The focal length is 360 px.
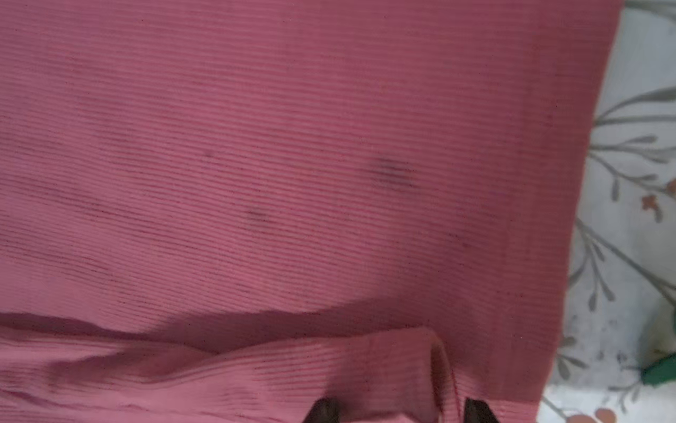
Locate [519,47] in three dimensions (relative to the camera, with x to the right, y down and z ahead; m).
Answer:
(0.042, -0.036, 0.078)

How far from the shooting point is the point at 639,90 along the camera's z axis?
72 mm

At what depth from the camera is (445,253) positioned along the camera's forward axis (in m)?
0.09

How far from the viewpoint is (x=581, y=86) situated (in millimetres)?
76

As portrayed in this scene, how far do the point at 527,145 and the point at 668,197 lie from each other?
0.119 feet

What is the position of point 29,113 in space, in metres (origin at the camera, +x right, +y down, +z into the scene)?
(-0.085, -0.026, 0.118)

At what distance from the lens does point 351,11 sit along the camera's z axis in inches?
3.33

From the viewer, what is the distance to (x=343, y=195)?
0.10 meters

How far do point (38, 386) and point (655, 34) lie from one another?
0.21 metres

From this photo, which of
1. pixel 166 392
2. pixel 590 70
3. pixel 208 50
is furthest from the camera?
pixel 166 392

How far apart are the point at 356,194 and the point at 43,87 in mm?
91

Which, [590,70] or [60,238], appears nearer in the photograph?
[590,70]

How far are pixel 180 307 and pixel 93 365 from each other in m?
0.04

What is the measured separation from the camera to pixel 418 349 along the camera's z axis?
9.7cm

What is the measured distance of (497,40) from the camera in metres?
0.08

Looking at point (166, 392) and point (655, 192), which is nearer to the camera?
point (655, 192)

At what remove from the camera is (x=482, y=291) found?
3.67 inches

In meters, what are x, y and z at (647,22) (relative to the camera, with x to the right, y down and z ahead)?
(0.069, -0.039, 0.069)

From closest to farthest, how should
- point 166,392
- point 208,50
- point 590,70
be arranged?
point 590,70 → point 208,50 → point 166,392

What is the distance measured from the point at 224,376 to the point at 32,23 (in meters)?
0.10

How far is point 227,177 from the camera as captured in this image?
10.2 cm

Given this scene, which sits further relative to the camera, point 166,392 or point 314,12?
point 166,392

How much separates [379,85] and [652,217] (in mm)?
74
